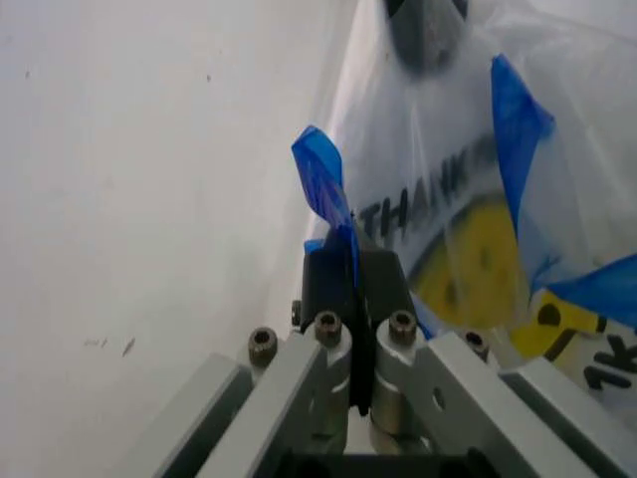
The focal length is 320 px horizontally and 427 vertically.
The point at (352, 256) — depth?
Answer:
0.116m.
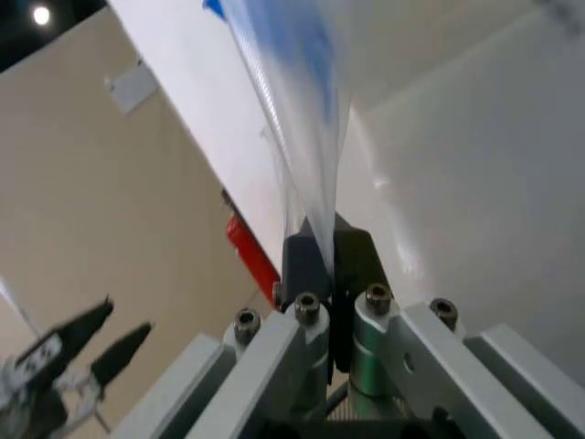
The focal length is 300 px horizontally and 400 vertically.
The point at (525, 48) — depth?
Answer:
0.224m.
